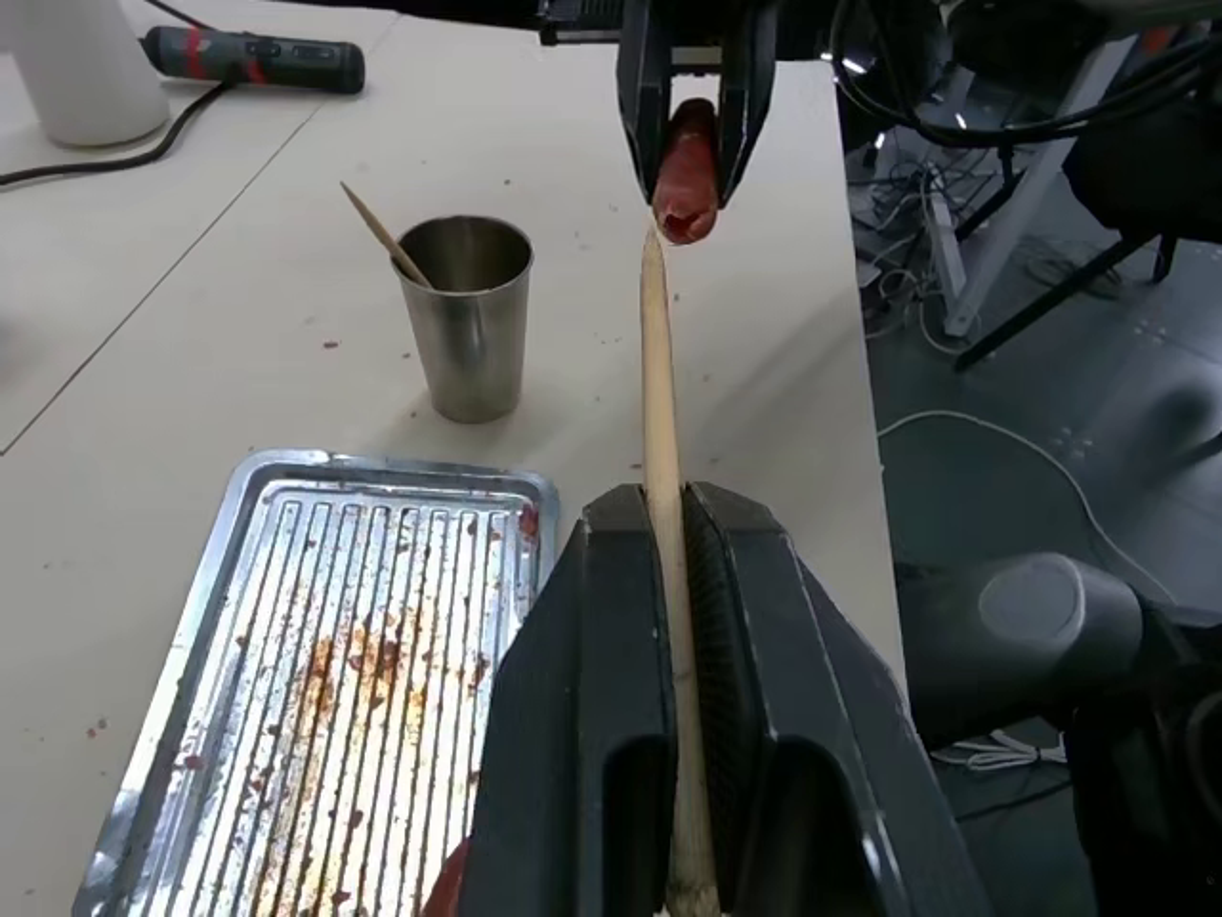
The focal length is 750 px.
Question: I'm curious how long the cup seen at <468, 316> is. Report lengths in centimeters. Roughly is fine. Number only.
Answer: 9

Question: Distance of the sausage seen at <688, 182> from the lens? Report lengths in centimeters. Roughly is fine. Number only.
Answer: 17

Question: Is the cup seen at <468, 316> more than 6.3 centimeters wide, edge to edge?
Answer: no

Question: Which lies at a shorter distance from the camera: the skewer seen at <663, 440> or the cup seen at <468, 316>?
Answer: skewer

